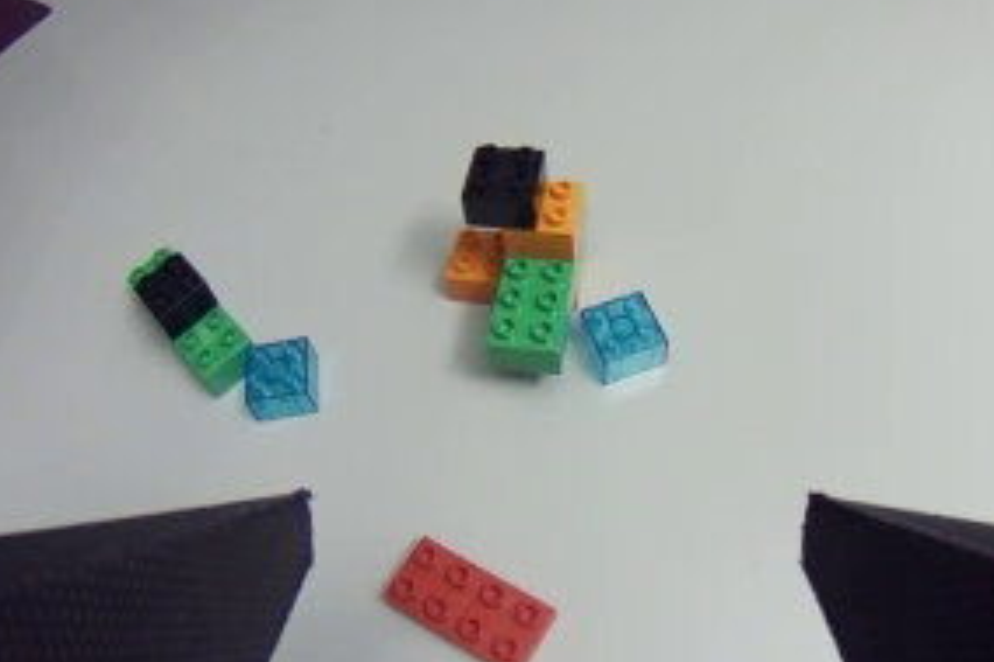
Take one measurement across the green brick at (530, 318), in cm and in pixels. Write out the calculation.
True size ≈ 5.2 cm
Opposite edges: (520, 373), (541, 259)
Apparent size = √((541 - 520)² + (373 - 259)²) = 116 px
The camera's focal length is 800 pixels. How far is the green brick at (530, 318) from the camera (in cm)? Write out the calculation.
Distance from the camera = focal length × true size / apparent size = 800 × 5.2 / 116 = 35.9 cm
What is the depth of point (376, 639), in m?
0.295
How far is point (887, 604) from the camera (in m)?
0.083
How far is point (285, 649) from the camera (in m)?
0.292
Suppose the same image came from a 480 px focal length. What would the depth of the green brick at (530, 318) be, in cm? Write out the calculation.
Distance from the camera = focal length × true size / apparent size = 480 × 5.2 / 116 = 21.5 cm
